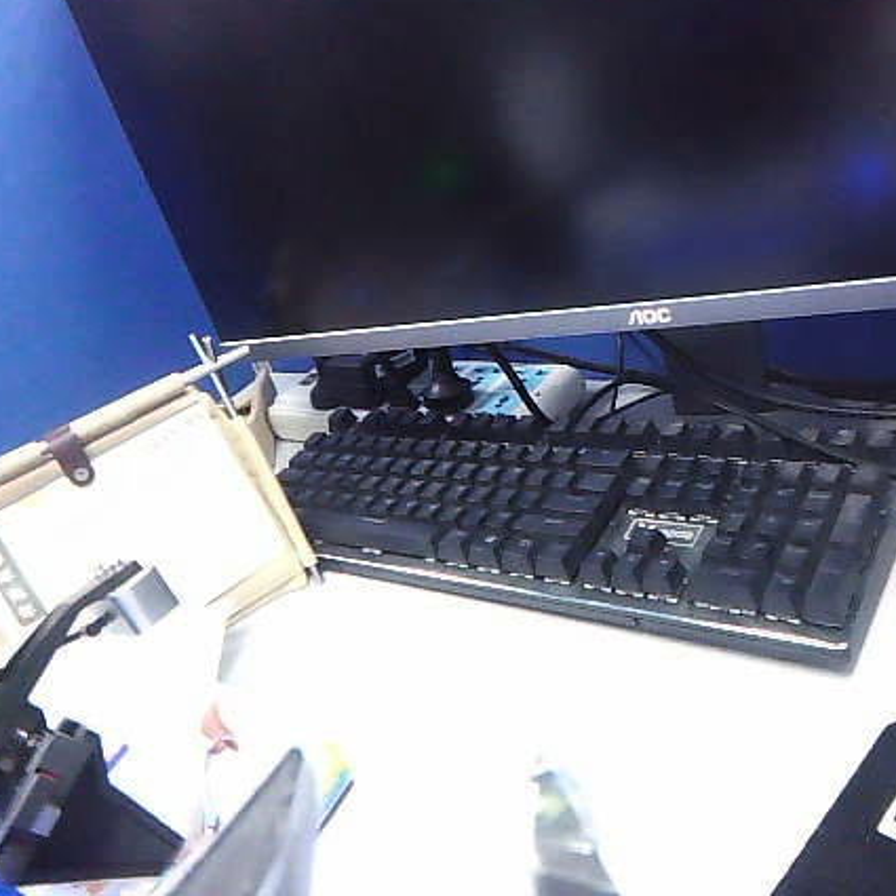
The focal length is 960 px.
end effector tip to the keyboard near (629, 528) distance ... 438 millimeters.
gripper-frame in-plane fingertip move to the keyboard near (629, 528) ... Right: 71 millimeters / down: 259 millimeters.
